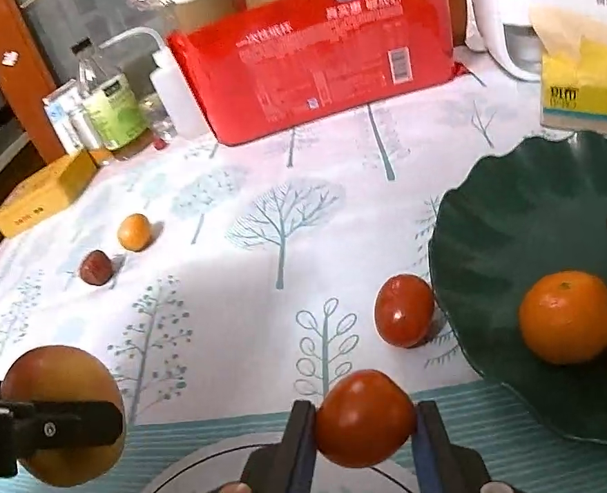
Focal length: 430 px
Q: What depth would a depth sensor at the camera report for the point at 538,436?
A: around 5.9 inches
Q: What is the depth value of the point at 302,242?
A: around 12.0 inches
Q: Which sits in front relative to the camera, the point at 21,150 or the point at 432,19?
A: the point at 432,19
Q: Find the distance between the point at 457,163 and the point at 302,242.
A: around 5.4 inches
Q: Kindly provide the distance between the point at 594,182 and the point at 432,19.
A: around 9.9 inches
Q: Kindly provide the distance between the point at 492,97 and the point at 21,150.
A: around 68.9 inches
